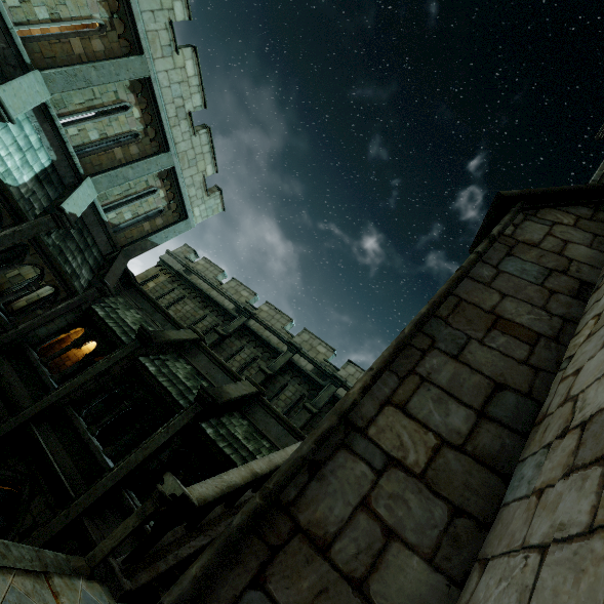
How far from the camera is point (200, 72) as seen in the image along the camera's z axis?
13.2 metres

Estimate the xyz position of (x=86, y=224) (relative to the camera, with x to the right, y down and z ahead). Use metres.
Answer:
(-8.40, -3.00, 12.89)

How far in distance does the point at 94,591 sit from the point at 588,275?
20.6 feet

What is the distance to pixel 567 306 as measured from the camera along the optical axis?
2.98 m

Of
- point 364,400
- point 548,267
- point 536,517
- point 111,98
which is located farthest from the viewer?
point 111,98

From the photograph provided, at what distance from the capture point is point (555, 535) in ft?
3.87

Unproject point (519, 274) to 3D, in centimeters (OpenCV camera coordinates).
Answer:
(217, -27, 328)

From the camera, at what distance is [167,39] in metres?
11.8

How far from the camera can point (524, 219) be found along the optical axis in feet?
13.1

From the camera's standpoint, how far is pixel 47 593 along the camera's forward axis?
114 inches

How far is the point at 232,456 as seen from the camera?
924cm

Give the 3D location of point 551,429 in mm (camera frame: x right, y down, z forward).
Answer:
(1448, 744, 1884)

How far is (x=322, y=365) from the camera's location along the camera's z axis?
53.0 ft

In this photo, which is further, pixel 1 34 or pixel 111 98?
pixel 111 98

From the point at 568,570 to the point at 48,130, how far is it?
48.0 ft

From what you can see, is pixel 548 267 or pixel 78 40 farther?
pixel 78 40

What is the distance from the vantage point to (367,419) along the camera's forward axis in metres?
2.21

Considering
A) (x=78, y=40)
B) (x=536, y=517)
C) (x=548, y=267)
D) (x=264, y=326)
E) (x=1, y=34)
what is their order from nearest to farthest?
(x=536, y=517), (x=548, y=267), (x=1, y=34), (x=78, y=40), (x=264, y=326)

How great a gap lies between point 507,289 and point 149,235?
49.8ft

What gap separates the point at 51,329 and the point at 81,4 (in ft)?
34.3

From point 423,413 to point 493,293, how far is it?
5.03 ft

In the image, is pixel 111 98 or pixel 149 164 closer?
pixel 111 98

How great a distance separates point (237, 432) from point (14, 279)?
17.6 m
